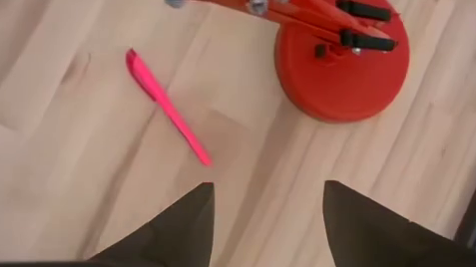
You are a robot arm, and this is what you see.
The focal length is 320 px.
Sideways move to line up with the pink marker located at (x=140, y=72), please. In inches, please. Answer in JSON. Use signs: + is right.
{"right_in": -4.4}
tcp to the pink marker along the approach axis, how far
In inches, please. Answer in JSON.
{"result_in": 9.0}
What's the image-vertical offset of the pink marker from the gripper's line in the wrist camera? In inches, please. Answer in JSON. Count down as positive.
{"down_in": -0.2}
